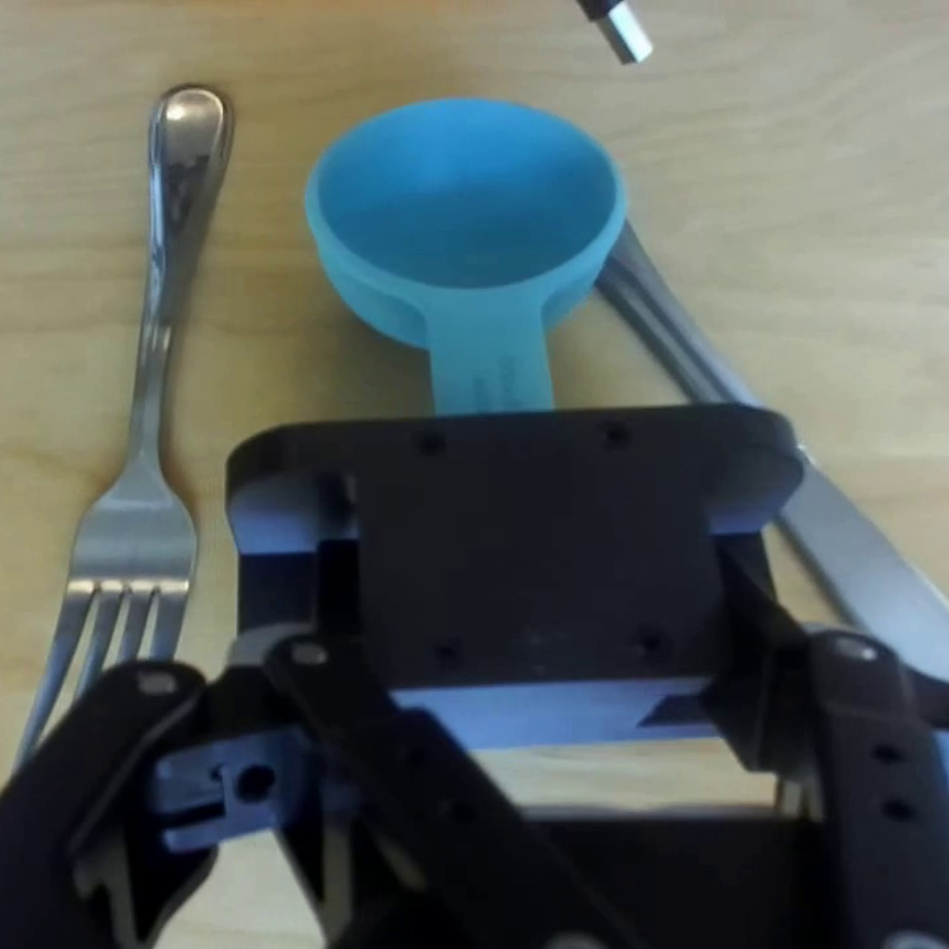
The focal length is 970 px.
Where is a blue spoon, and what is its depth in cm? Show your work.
Position in the image: (465, 199)
Edges: (306, 189), (583, 299)
Span in pixels = sqrt((583 - 306)^2 + (299 - 189)^2) = 298 px
Physical span ≈ 6.6 cm
Depth = focal length * physical span / span in pixels = 970 * 6.6 / 298 = 21.5 cm
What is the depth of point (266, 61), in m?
0.30
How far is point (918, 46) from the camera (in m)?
0.30
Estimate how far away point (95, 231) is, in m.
0.26
